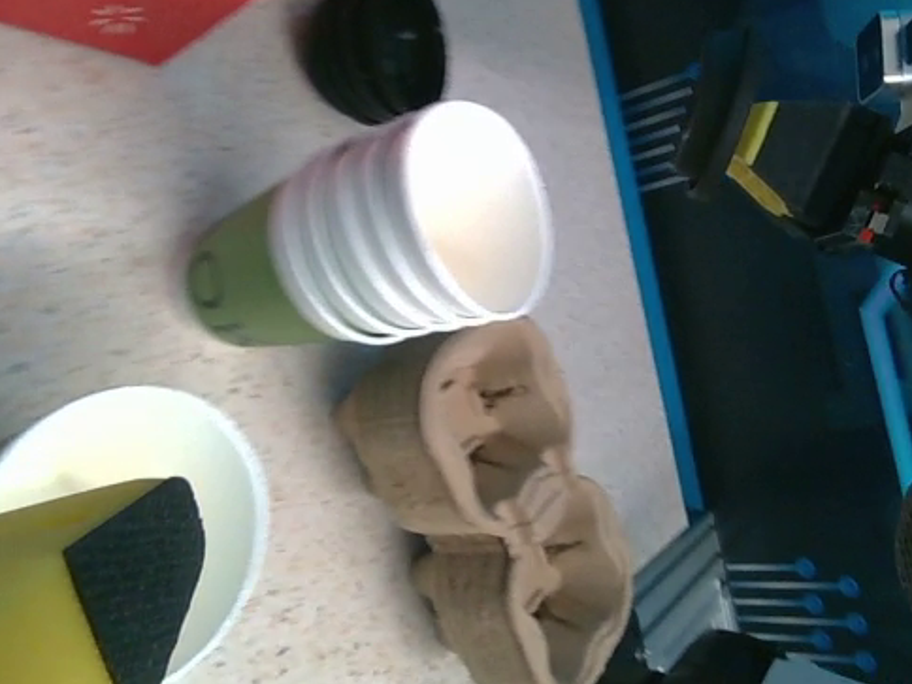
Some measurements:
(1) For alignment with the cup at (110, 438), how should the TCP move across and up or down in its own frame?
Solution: Move 138 millimeters to the left and 84 millimeters down.
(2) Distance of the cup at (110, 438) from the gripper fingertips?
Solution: It measures 193 millimeters.
